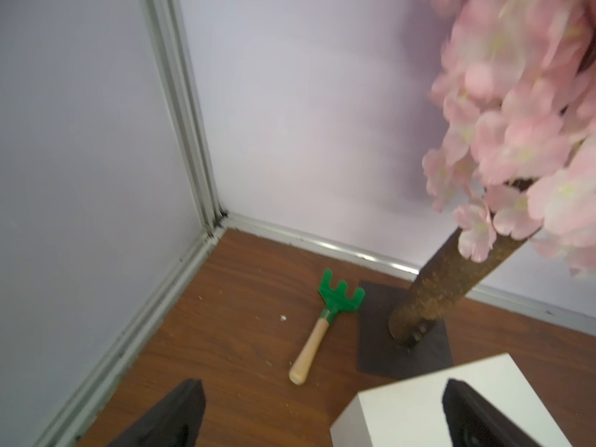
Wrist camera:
Ignoring left-right and up-down, how far ahead of the fingers along the gripper's axis is the dark base plate @ 380,348?
a. 19.9 cm
b. 42.8 cm
a
How far must the arm move sideways so the gripper is aligned with the dark base plate @ 380,348?
a. left: 9.0 cm
b. right: 9.0 cm
b
How far off is the green toy rake @ 339,299 from the hand's fingertips?
a. 16.0 cm
b. 31.4 cm
c. 120.8 cm
d. 61.5 cm
b
